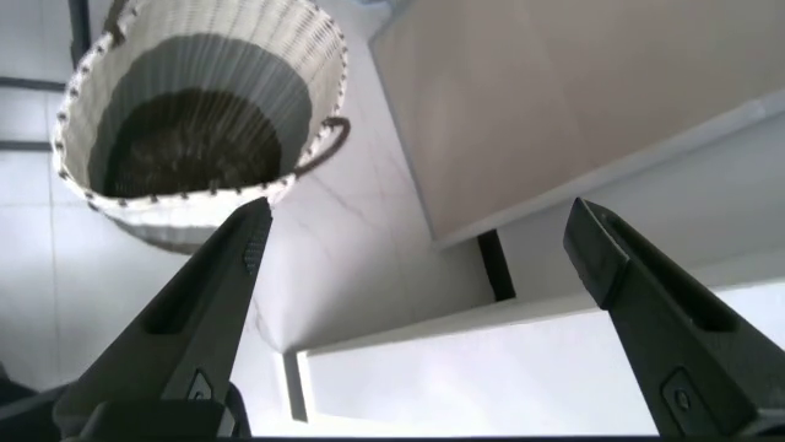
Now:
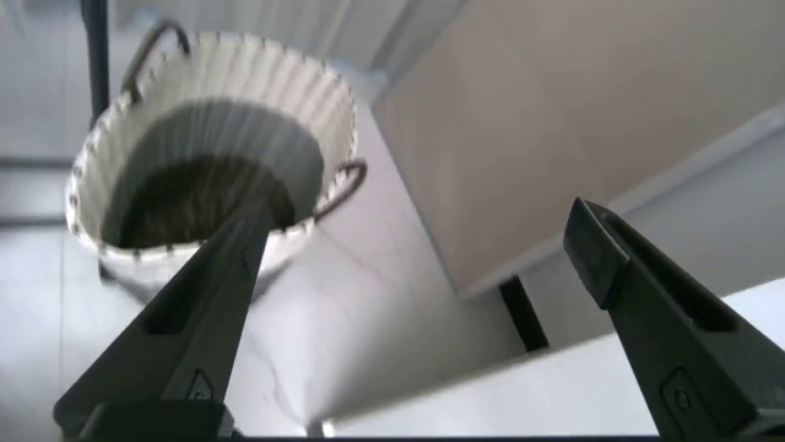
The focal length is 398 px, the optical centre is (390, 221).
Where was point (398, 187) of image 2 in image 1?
[389, 130]
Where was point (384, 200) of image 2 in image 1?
[374, 143]
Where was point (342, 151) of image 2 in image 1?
[330, 100]
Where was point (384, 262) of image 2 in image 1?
[368, 205]
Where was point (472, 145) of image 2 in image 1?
[467, 96]
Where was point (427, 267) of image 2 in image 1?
[410, 213]
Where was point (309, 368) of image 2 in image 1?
[289, 301]
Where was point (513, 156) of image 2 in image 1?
[505, 113]
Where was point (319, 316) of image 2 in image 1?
[301, 253]
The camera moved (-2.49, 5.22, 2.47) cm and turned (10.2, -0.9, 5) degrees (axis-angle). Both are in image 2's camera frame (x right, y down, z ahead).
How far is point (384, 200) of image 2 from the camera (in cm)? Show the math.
In image 1: (374, 143)
Lens distortion: small
Corrected for the turn = (374, 143) rotated by (-10.2, 0.9, -5) degrees = (377, 216)
Shift in y = 216 - 200 = 16 px
Pixels from centre = 216 - 221 = -5 px
Depth = (focal length * move down - pixels from centre * move ahead) / shift = (398 * 5.22 - (-5) * 2.47) / 16 = (2077.56 - (-12.35)) / 16 = 2089.91 / 16 = 130.6 cm
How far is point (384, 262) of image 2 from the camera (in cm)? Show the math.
In image 1: (368, 205)
Lens distortion: small
Corrected for the turn = (368, 205) rotated by (-10.2, 0.9, -5) degrees = (376, 278)
Shift in y = 278 - 262 = 16 px
Pixels from centre = 278 - 221 = 57 px
Depth = (focal length * move down - pixels from centre * move ahead) / shift = (398 * 5.22 - 57 * 2.47) / 16 = (2077.56 - 140.79) / 16 = 1936.77 / 16 = 121.0 cm
